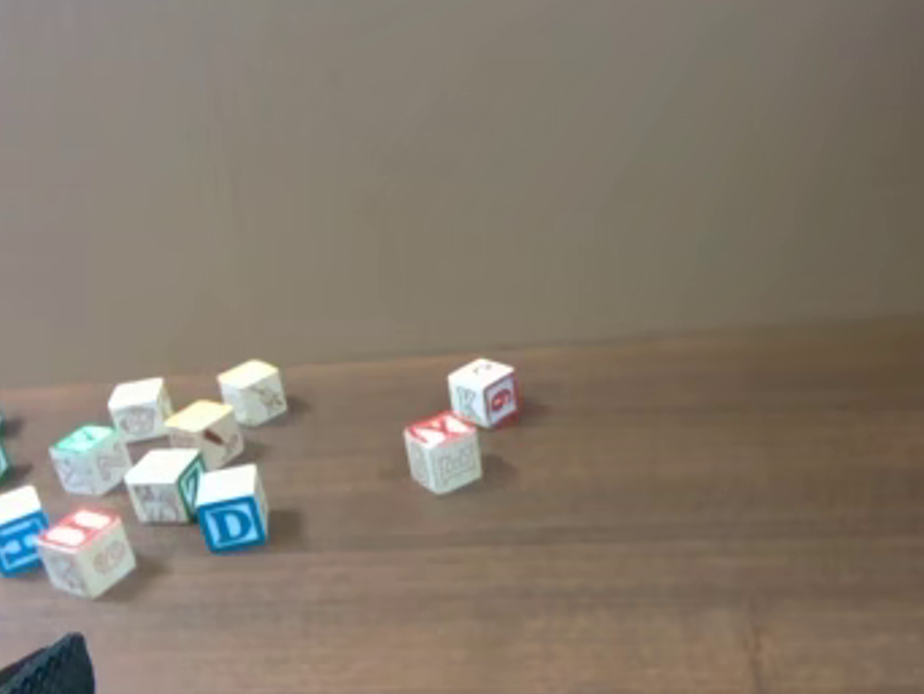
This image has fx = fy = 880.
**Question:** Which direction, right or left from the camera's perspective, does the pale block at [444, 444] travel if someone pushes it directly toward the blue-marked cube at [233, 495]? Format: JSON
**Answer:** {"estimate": "left"}

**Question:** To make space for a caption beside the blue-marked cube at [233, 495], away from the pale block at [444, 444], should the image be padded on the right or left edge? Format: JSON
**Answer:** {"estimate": "left"}

